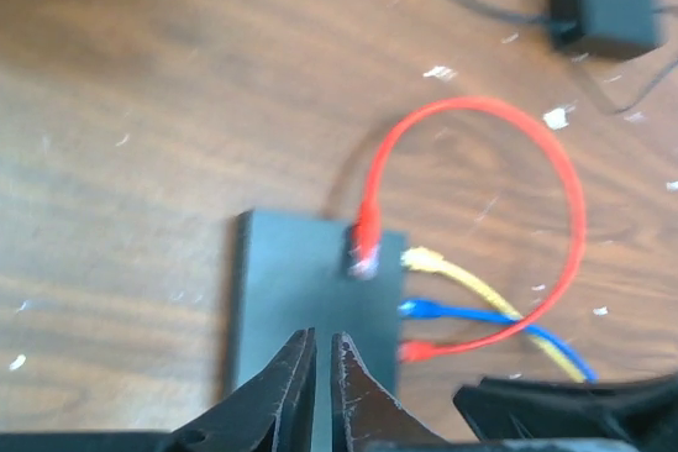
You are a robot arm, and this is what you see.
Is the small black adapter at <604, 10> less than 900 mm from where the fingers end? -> yes
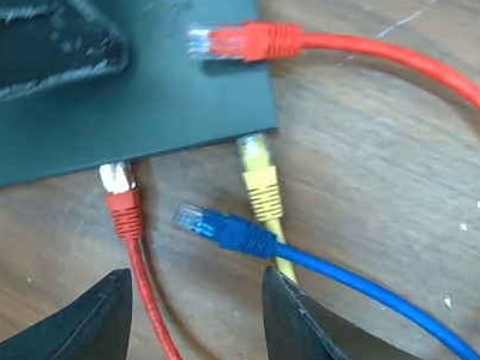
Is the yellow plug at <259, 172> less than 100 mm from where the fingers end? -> yes
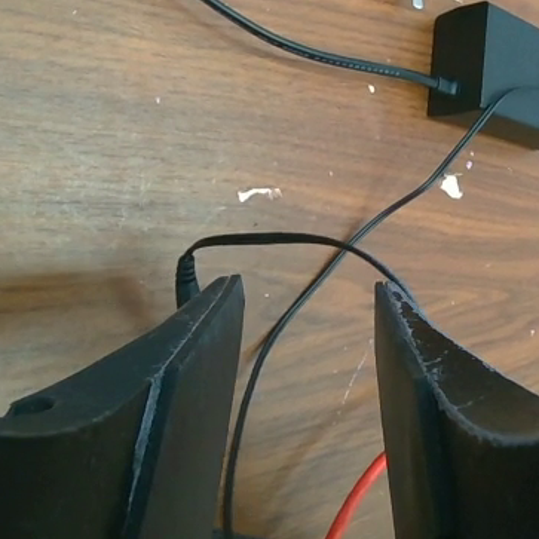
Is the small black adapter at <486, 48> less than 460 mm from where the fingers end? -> yes
